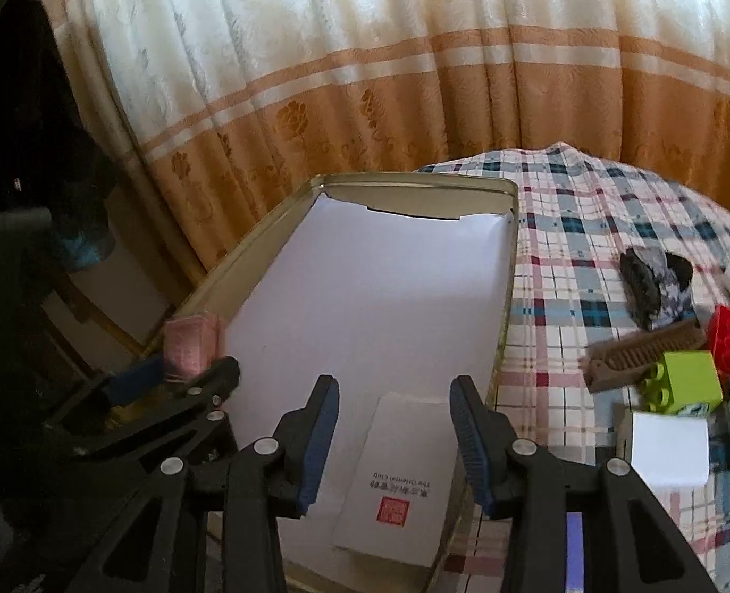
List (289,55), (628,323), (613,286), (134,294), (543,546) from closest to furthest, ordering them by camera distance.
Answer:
(543,546), (628,323), (613,286), (289,55), (134,294)

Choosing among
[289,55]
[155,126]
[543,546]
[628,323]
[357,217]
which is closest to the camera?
[543,546]

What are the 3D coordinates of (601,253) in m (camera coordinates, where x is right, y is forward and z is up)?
(0.193, 0.216, 0.036)

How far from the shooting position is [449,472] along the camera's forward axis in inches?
4.33

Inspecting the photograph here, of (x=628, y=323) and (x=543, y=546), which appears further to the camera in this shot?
(x=628, y=323)

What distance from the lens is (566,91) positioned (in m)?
0.377

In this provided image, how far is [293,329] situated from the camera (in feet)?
0.738

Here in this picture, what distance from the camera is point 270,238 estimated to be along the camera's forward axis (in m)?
0.274

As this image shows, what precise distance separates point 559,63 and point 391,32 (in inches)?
11.59

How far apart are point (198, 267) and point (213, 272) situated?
38.43 inches

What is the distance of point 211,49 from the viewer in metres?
0.507

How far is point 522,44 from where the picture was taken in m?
0.352

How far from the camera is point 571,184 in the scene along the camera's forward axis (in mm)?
284

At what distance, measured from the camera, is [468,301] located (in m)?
0.207

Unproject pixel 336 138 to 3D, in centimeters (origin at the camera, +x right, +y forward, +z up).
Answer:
(-6.7, 65.8, 34.7)

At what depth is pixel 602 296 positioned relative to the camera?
7.43 inches

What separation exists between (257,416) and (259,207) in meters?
0.699

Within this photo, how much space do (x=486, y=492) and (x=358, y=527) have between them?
6.1 centimetres

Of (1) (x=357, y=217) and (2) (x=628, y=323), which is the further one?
(1) (x=357, y=217)

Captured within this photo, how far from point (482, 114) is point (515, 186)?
1.153 feet

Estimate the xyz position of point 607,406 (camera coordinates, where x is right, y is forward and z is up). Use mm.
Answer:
(133, 137, -62)

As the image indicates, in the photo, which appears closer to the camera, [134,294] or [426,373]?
[426,373]

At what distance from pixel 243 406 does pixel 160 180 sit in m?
0.902
